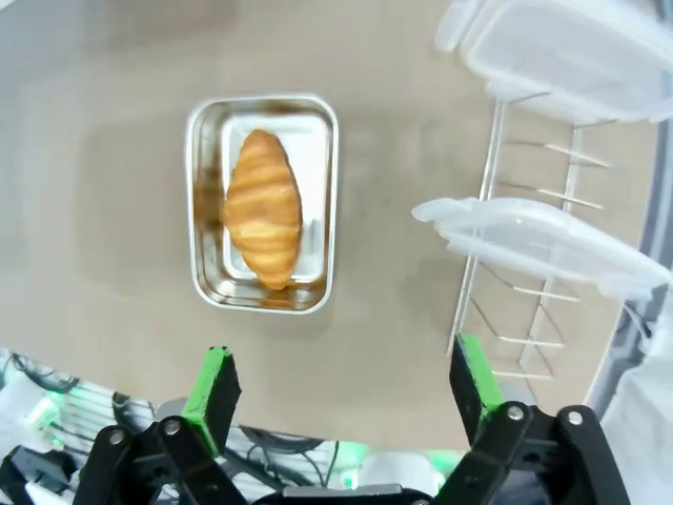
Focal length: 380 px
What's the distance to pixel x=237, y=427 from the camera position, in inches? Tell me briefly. Looking through the camera, pixel x=237, y=427 is about 24.2 in away.
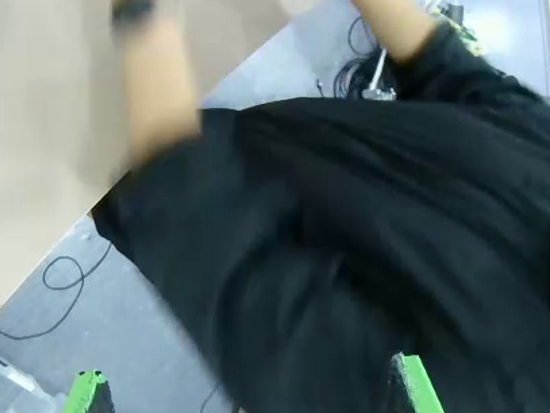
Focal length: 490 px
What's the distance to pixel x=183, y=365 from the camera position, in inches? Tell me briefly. Looking through the camera, pixel x=183, y=365 is about 76.6 in away.
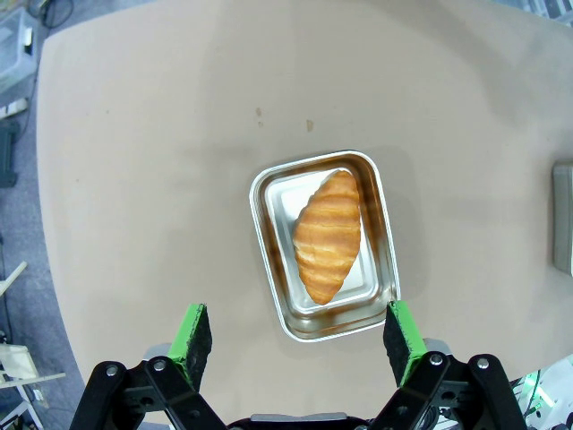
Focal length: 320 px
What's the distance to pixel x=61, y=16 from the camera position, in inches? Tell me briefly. Looking through the camera, pixel x=61, y=16 is about 43.6 in away.
